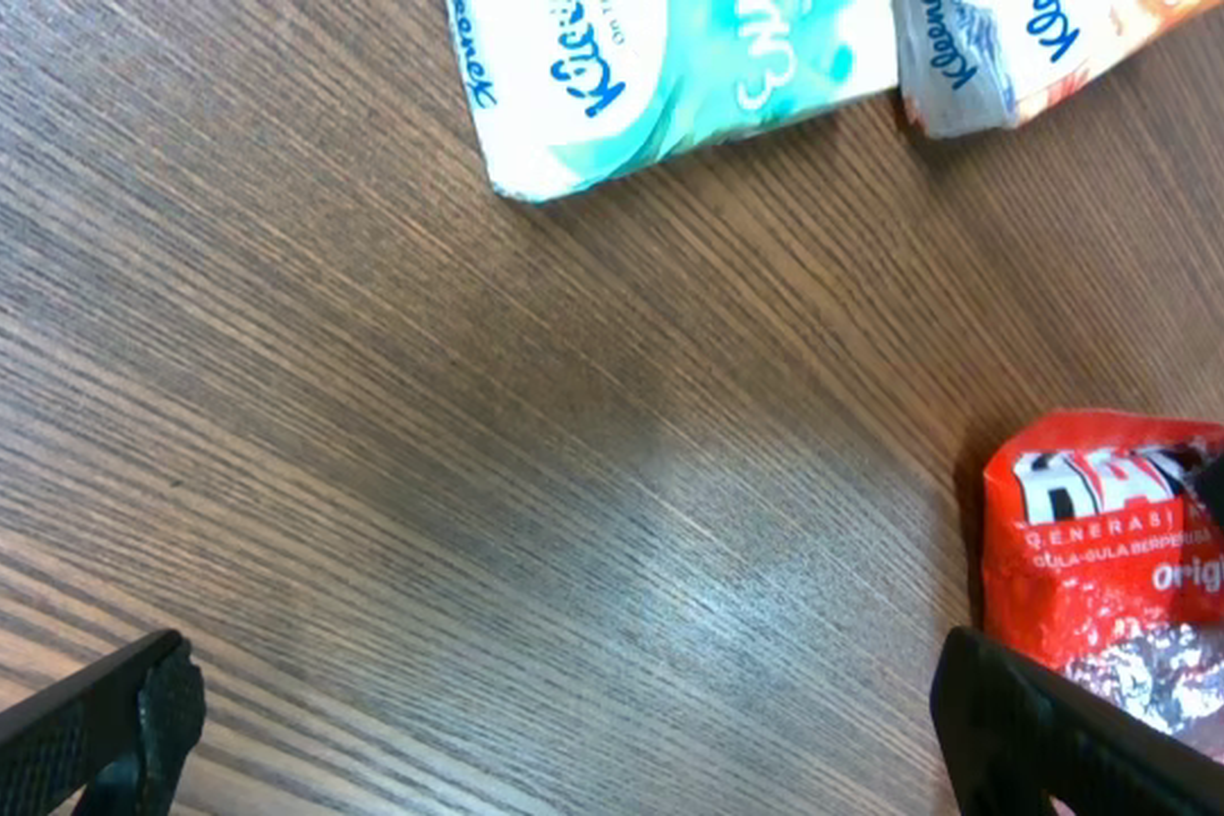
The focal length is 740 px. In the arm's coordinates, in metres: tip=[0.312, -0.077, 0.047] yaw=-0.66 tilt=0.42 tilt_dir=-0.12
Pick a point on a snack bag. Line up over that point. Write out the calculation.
Snack bag: at (1123, 599)
Going straight down, the gripper lands at: (456, 505)
Offset right in the image: about 0.157 m
Offset up in the image: about -0.031 m
Image right, in the arm's axes = (cos(yaw), sin(yaw)) = (cos(-0.66), sin(-0.66)) = (0.790, -0.613)
Image up, in the arm's axes = (-sin(yaw), cos(yaw)) = (0.613, 0.790)
Move = offset right * image right + offset up * image up = 0.157 * (0.790, -0.613) + (-0.031) * (0.613, 0.790) = (0.105, -0.121) m
Target = tip + move = (0.312, -0.077) + (0.105, -0.121) = (0.417, -0.198) m
Length of the move = sqrt(0.105^2 + (-0.121)^2) = 0.160 m
Lined up before the move (within 0.02 m)? 0.160 >= 0.02, so no
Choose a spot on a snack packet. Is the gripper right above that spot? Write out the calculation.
Snack packet: at (615, 82)
Going straight down, the gripper lands at: (456, 505)
Offset right in the image: about 0.018 m
Offset up in the image: about 0.077 m
Image right, in the arm's axes = (cos(yaw), sin(yaw)) = (cos(-0.66), sin(-0.66)) = (0.790, -0.613)
Image up, in the arm's axes = (-sin(yaw), cos(yaw)) = (0.613, 0.790)
Move = offset right * image right + offset up * image up = 0.018 * (0.790, -0.613) + 0.077 * (0.613, 0.790) = (0.061, 0.050) m
Target = tip + move = (0.312, -0.077) + (0.061, 0.050) = (0.373, -0.027) m
Length of the move = sqrt(0.061^2 + 0.050^2) = 0.079 m
Lined up (within 0.02 m)? 0.079 >= 0.02, so no
